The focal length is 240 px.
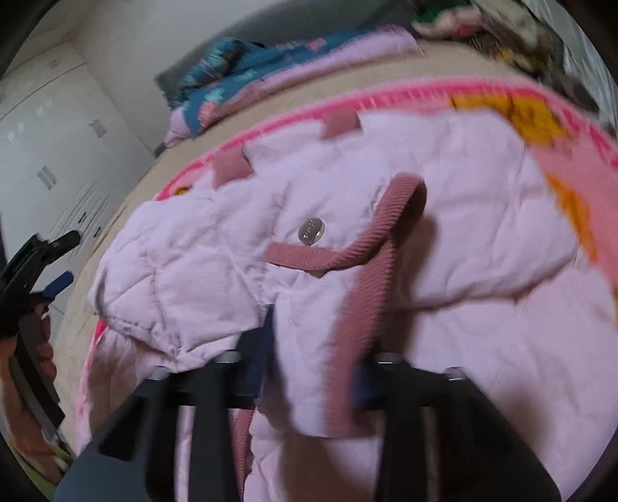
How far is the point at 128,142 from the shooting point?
186.1cm

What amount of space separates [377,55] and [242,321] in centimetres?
110.0

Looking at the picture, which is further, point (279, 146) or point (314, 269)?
point (279, 146)

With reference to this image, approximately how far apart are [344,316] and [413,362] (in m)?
0.055

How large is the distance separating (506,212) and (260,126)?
22.37 inches

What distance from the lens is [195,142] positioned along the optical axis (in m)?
0.963

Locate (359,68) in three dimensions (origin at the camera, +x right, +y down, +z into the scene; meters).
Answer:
(0.205, -0.730, 0.713)

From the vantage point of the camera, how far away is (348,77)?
66.1 cm

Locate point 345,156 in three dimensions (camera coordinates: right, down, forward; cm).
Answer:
(3.4, -8.8, 20.1)

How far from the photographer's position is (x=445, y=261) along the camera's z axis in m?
0.116

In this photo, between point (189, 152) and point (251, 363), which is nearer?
point (251, 363)

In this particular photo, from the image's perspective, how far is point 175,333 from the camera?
0.504 ft

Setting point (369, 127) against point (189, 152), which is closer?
point (369, 127)

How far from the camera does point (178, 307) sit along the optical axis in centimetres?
15.8

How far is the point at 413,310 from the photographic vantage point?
0.126 m

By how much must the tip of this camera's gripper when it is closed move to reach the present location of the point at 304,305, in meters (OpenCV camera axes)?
(-0.003, -0.013, -0.022)

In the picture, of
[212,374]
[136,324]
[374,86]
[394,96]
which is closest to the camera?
[212,374]

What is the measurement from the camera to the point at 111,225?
842 millimetres

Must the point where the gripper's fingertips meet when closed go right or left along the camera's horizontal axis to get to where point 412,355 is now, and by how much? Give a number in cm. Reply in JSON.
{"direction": "right", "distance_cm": 5.6}

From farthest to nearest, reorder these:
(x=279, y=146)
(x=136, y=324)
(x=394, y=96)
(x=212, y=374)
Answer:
(x=394, y=96) > (x=279, y=146) > (x=136, y=324) > (x=212, y=374)

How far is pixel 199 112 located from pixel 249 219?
3.913 feet

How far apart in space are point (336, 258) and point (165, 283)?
5.73 inches

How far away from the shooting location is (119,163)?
1761 mm

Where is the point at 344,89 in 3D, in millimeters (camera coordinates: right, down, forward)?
(110, -485, 574)

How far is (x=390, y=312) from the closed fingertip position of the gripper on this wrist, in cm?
4.7

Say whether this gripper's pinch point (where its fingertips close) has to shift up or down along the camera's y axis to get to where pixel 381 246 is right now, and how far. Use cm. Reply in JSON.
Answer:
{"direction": "up", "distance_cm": 4.0}

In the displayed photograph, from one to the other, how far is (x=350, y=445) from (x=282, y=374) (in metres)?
0.058
